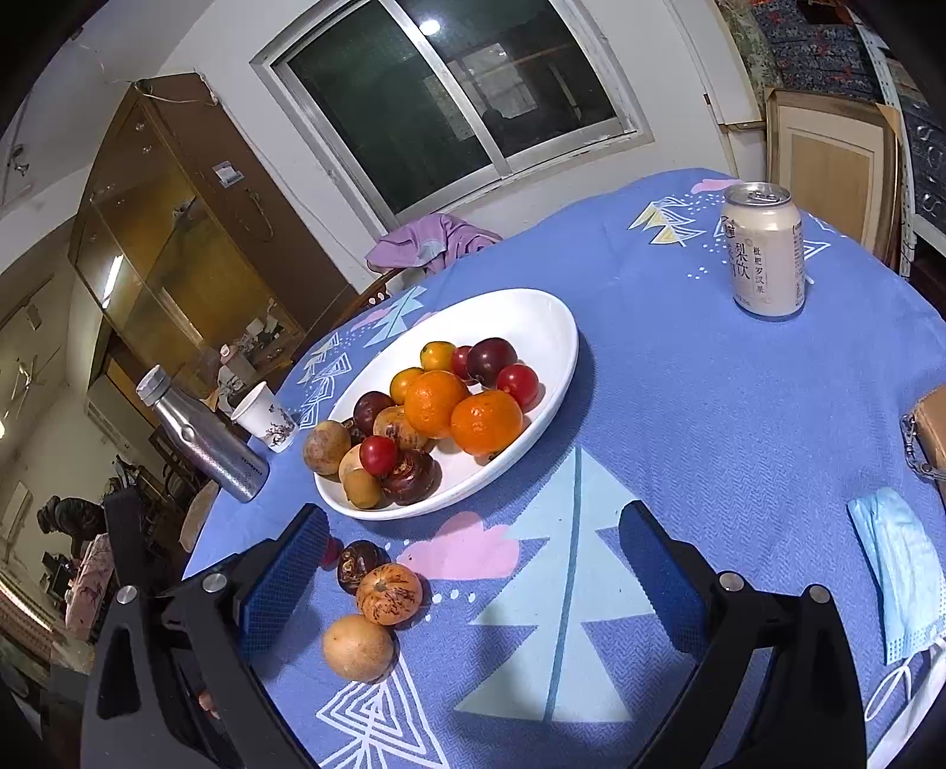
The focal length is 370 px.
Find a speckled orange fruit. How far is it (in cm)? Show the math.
Location: (488, 420)
Edge pixels: (454, 439), (519, 406)
Apparent size = √((519 - 454)² + (439 - 406)²) = 73 px
Actual size ≈ 4.5 cm
Distance from the camera = focal length × actual size / apparent size = 370 × 4.5 / 73 = 22.8 cm
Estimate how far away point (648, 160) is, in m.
0.994
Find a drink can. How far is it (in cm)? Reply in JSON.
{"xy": [760, 215], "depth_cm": 15.5}
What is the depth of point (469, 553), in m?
0.210
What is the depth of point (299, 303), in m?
1.208
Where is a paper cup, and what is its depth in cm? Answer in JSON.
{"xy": [258, 412], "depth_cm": 42.0}
